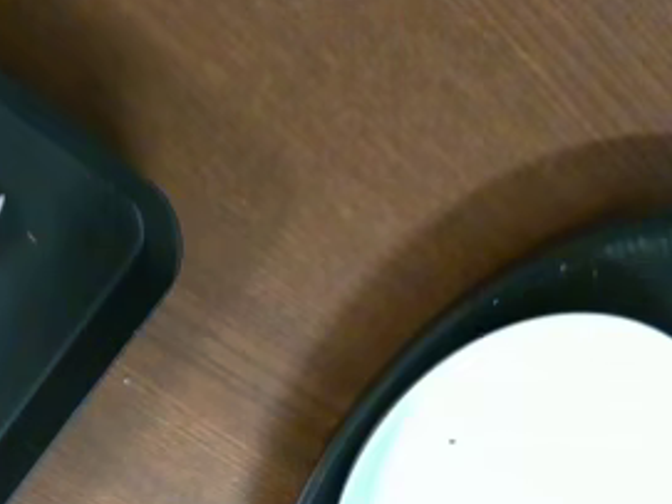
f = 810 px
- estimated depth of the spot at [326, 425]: 31.1 cm
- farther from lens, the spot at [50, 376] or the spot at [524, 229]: the spot at [524, 229]
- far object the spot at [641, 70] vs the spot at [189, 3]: the spot at [641, 70]
